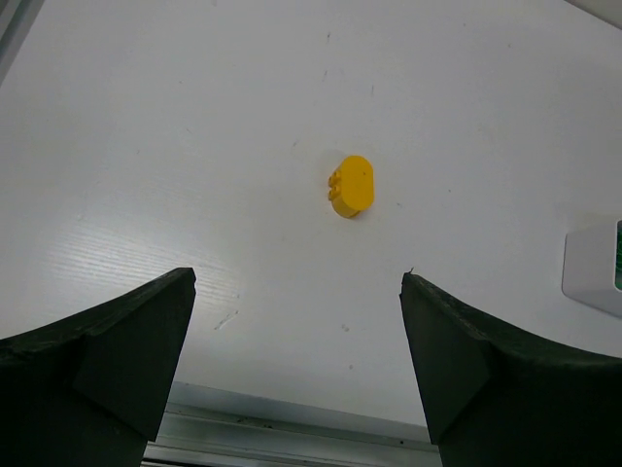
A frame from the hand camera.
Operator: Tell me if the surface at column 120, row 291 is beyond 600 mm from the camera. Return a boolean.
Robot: False
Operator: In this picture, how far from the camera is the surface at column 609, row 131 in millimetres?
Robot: Approximately 597 mm
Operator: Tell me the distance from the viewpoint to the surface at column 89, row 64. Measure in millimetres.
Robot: Approximately 387 mm
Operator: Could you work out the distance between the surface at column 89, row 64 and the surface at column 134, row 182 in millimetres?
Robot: Approximately 134 mm
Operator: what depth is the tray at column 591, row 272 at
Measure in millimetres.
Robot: Approximately 468 mm
